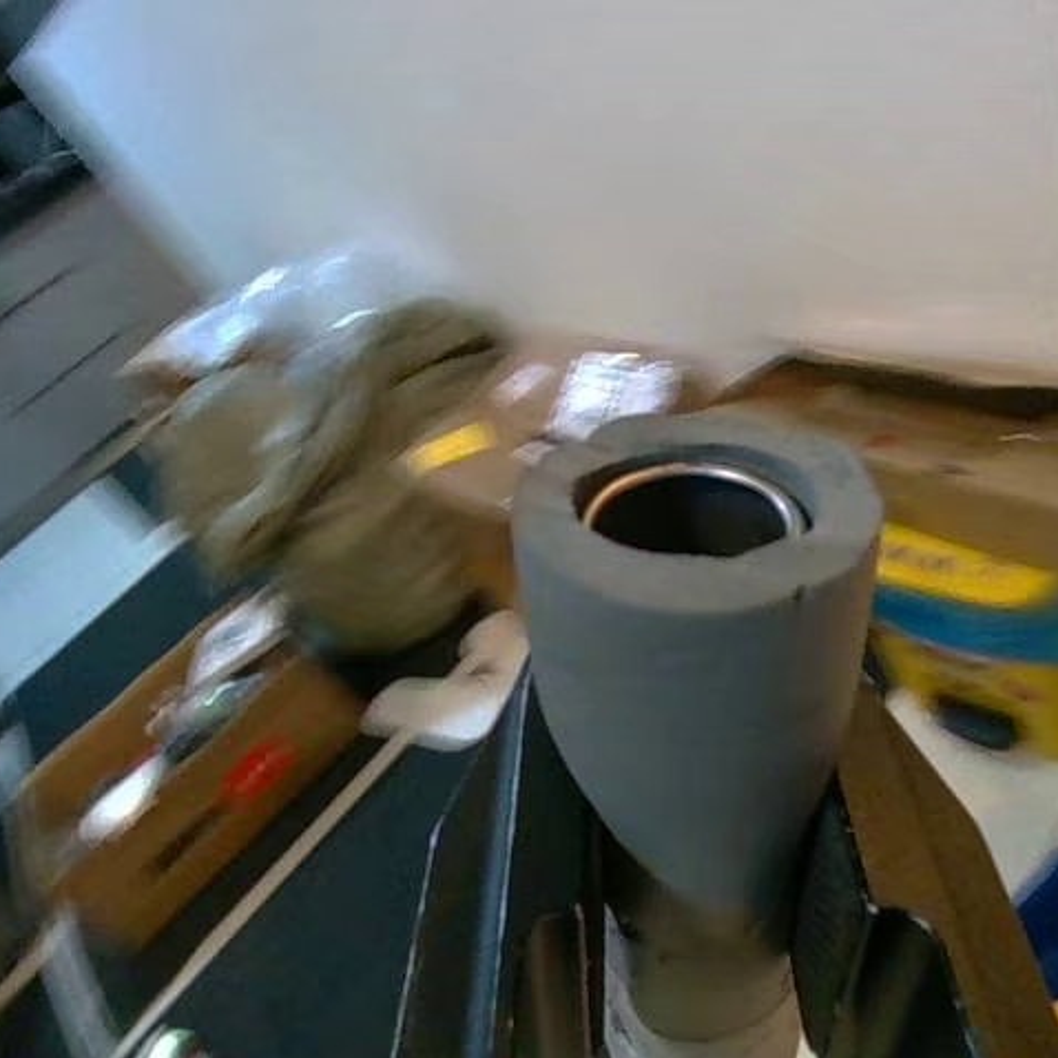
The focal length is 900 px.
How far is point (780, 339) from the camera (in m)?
1.015
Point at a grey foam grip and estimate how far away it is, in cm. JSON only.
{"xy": [669, 718], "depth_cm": 6.2}
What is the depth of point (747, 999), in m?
0.086
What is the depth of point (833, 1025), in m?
0.069
